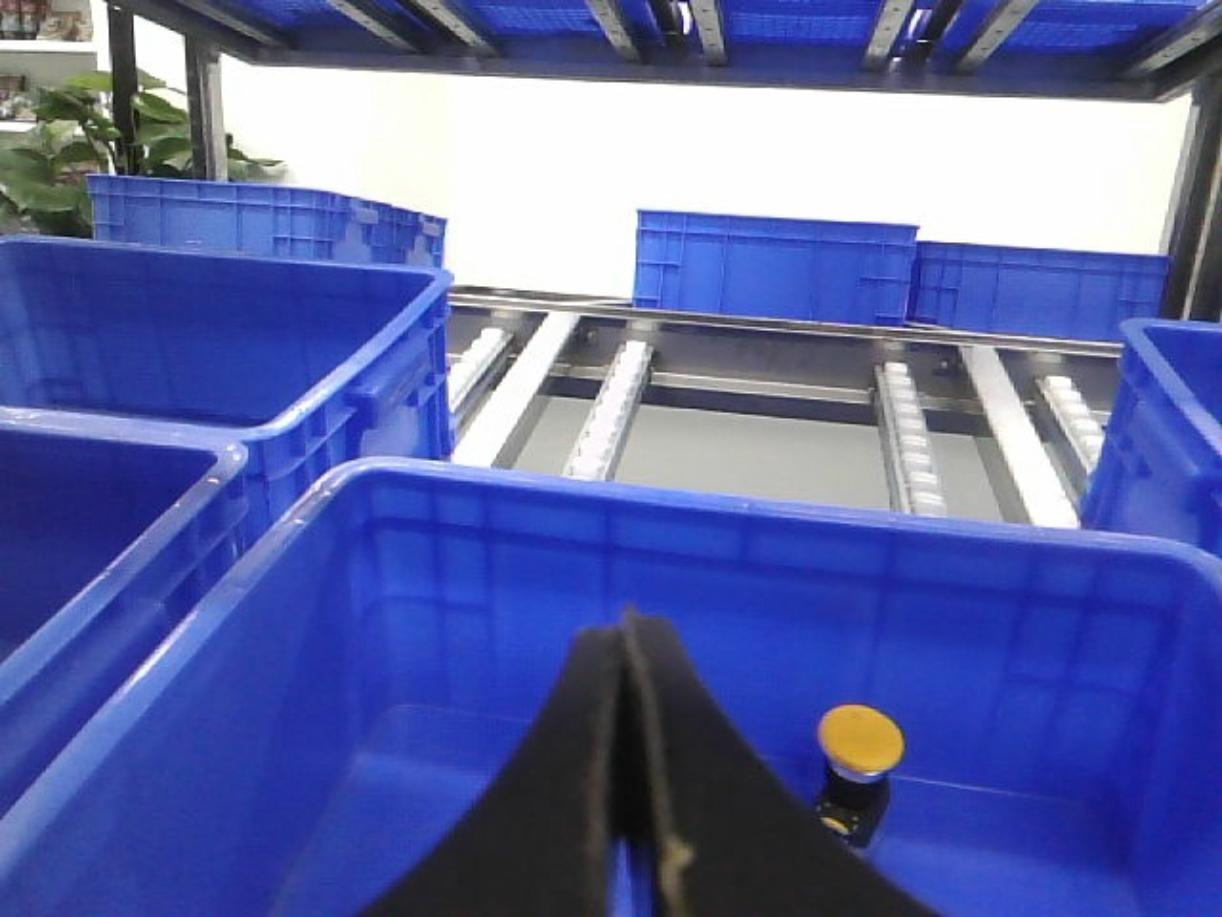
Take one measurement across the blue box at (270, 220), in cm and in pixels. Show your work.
True size: about 63.1 cm
Endpoints: (93, 205), (443, 235)
Apparent size = sqrt((443 - 93)^2 + (235 - 205)^2) = 351 px
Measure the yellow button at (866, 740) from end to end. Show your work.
True size: about 3.8 cm
Endpoints: (820, 740), (904, 740)
Apparent size = 904 - 820 = 84 px
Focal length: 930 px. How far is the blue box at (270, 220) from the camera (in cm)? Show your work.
Depth = focal length * true size / apparent size = 930 * 63.1 / 351 = 167.2 cm
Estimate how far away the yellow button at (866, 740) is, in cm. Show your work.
Depth = focal length * true size / apparent size = 930 * 3.8 / 84 = 42.1 cm
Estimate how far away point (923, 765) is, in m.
0.494
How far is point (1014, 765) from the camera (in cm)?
48.4
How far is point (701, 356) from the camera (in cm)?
108.7
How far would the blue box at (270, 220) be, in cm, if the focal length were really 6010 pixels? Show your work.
Depth = focal length * true size / apparent size = 6010 * 63.1 / 351 = 1080.4 cm
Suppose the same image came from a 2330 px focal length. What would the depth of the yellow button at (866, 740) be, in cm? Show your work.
Depth = focal length * true size / apparent size = 2330 * 3.8 / 84 = 105.4 cm
